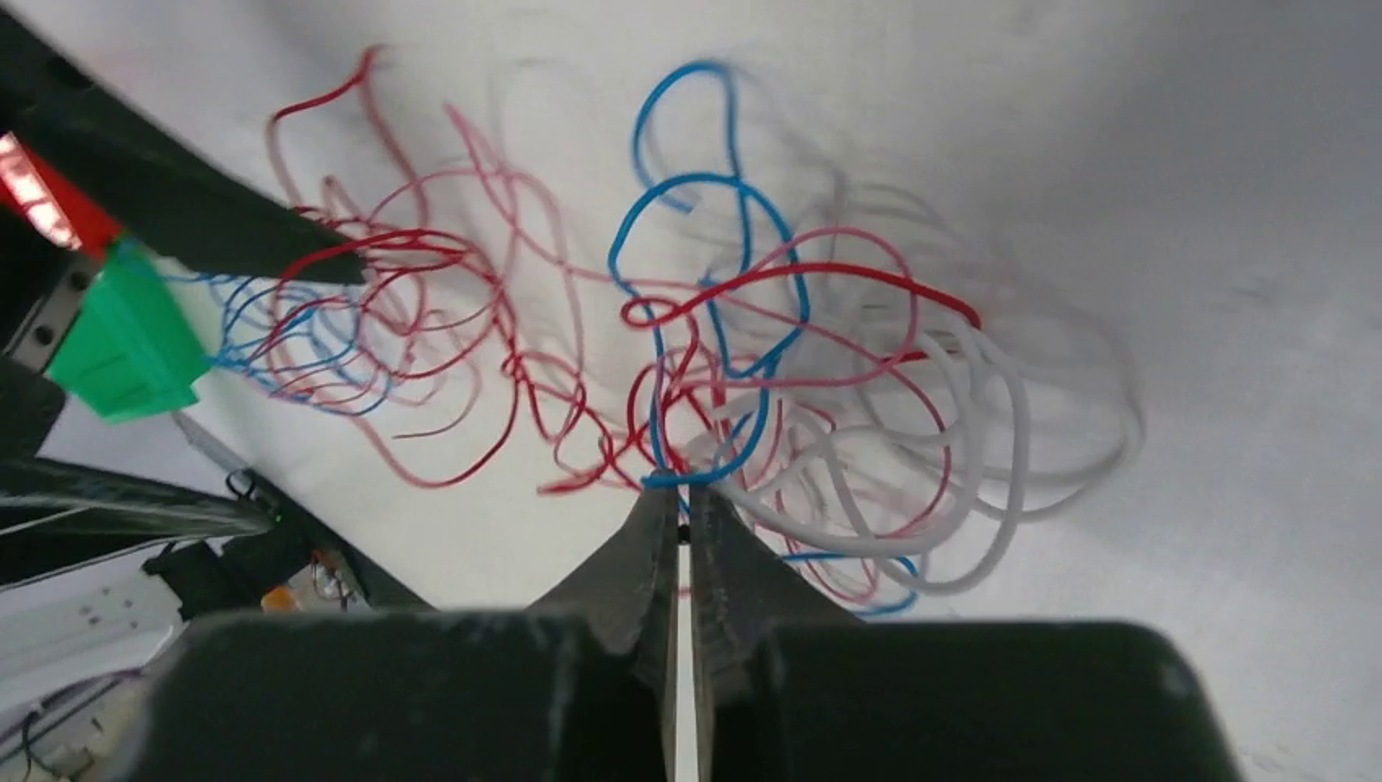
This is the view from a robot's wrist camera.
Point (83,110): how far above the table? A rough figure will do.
7 centimetres
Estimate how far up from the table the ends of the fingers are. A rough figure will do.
5 centimetres
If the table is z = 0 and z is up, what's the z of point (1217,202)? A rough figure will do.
0 centimetres
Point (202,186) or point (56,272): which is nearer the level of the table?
point (202,186)
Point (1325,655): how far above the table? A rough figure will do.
0 centimetres
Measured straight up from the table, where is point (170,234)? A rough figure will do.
7 centimetres
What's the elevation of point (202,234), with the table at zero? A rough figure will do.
6 centimetres
